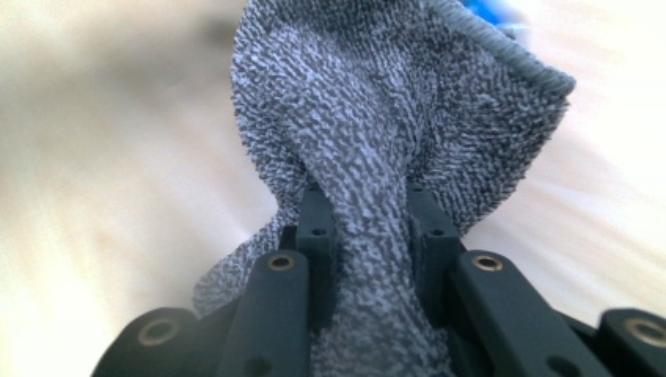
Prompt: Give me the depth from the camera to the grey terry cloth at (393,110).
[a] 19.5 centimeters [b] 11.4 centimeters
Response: [b]

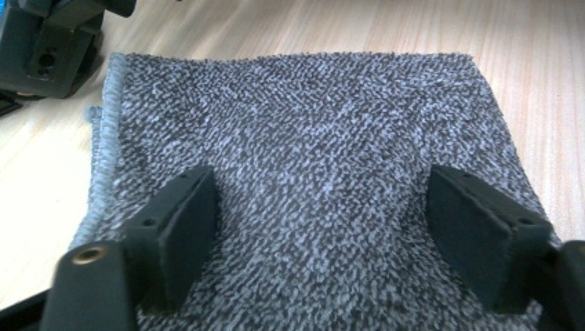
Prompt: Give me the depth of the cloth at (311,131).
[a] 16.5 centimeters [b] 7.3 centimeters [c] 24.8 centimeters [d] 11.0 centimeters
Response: [d]

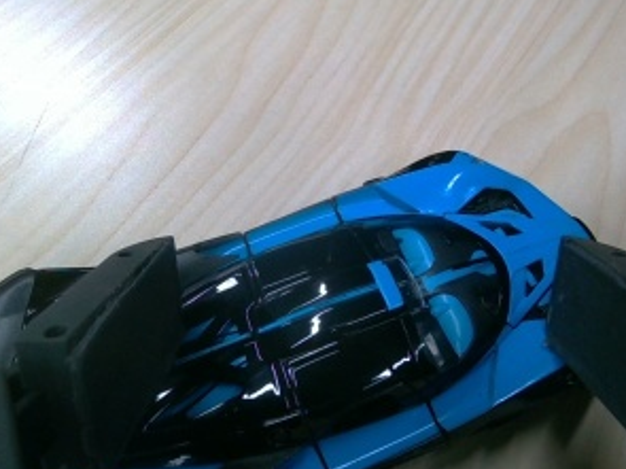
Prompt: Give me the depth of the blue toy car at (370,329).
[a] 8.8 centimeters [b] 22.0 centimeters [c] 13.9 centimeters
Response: [a]

